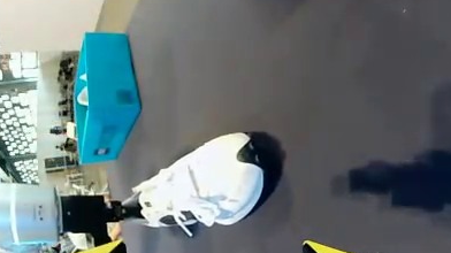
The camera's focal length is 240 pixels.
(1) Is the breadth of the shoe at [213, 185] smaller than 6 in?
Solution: Yes.
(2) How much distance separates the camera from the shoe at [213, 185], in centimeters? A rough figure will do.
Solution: Roughly 27 cm.
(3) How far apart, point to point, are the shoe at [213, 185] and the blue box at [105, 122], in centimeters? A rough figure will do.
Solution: Roughly 46 cm.
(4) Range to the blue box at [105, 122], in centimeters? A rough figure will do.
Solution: Roughly 60 cm.
